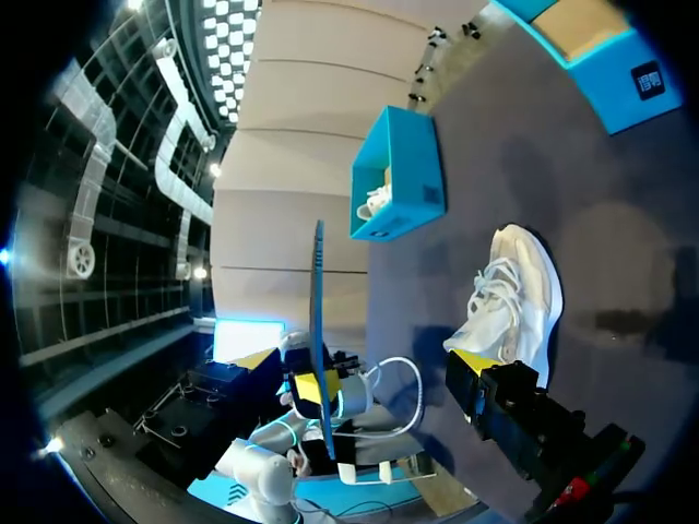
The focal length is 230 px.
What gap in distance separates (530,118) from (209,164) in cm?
756.8

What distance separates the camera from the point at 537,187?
0.864 ft

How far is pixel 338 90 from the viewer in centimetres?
178.8

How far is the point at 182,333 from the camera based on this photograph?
514.8cm

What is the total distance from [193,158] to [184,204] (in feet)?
4.826

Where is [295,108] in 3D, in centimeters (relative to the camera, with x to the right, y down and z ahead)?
(-68.1, -157.4, 178.6)

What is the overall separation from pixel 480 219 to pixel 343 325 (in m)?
1.937

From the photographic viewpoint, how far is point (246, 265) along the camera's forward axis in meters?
1.810

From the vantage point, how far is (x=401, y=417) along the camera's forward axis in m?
0.647

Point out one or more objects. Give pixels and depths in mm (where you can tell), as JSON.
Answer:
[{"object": "insole", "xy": [319, 326]}, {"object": "shoe", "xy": [514, 299], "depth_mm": 232}]

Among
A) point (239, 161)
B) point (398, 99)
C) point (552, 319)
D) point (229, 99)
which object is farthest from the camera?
point (229, 99)

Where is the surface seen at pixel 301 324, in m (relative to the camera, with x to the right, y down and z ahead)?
(-0.588, 0.525, 2.057)

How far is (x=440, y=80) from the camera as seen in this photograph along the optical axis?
156.6 centimetres

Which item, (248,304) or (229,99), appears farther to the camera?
(229,99)

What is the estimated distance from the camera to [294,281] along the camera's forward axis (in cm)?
196.3

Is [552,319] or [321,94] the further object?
[321,94]

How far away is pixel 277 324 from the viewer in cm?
187.6

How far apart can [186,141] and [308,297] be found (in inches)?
246.22
